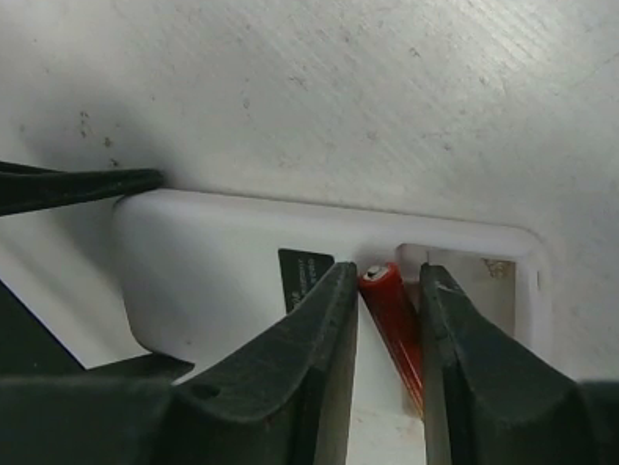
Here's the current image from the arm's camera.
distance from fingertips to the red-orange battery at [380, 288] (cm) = 0.9
